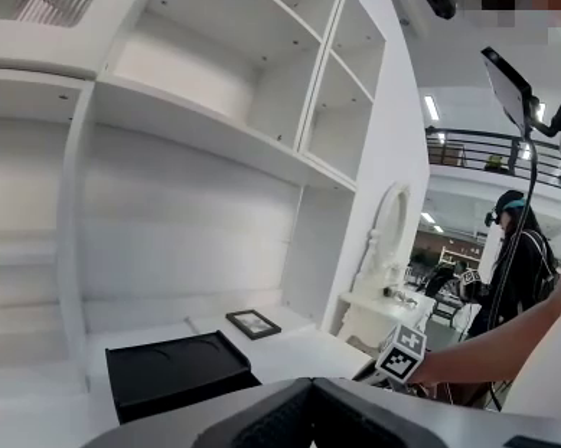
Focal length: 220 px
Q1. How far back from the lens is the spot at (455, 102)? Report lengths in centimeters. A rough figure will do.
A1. about 343 centimeters

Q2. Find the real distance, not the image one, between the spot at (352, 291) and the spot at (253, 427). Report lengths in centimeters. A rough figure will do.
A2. about 139 centimeters

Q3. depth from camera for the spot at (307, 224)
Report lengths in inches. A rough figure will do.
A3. about 32 inches

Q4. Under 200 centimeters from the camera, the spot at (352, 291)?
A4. yes

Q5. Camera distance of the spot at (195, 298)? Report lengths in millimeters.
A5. about 627 millimeters

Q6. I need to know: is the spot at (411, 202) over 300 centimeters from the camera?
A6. no

